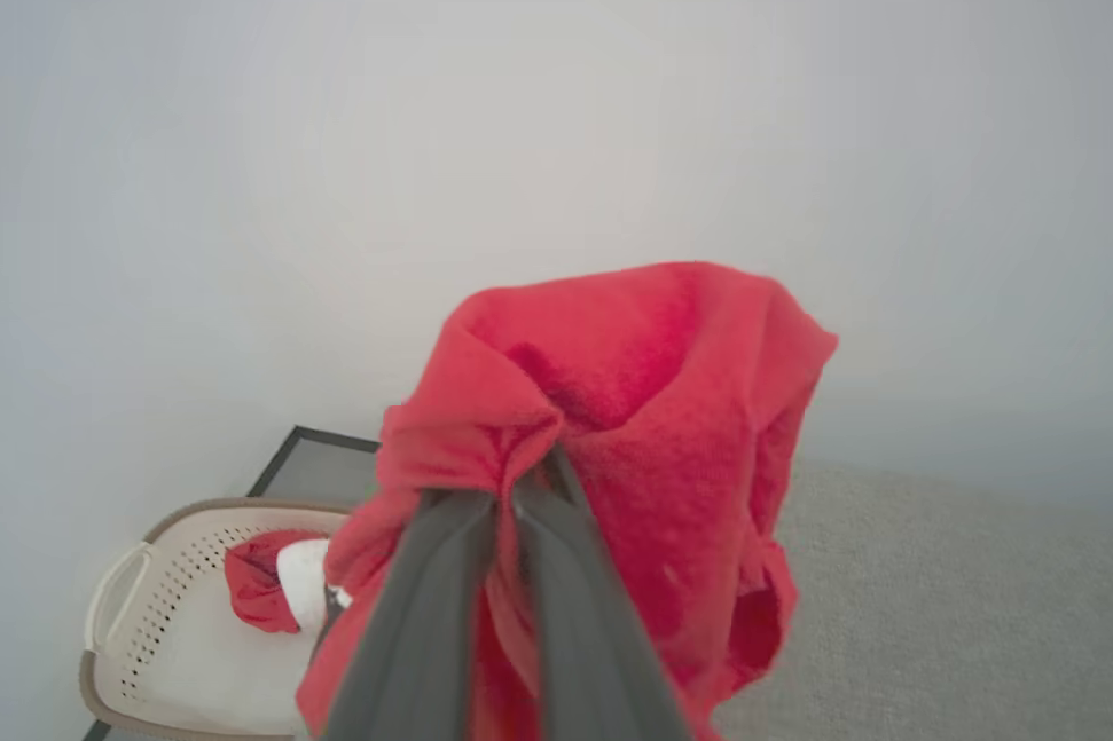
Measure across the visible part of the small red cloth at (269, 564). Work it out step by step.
Physical span: about 10.1 cm
Edge pixels: (253, 624), (279, 531)
Apparent span = sqrt((279 - 253)^2 + (624 - 531)^2) = 97 px
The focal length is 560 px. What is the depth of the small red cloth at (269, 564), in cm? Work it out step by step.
Depth = focal length * physical span / apparent span = 560 * 10.1 / 97 = 58.3 cm
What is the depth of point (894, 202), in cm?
40.2
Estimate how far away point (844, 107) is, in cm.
36.9
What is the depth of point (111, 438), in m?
0.582
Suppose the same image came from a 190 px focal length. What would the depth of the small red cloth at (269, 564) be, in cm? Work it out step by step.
Depth = focal length * physical span / apparent span = 190 * 10.1 / 97 = 19.8 cm
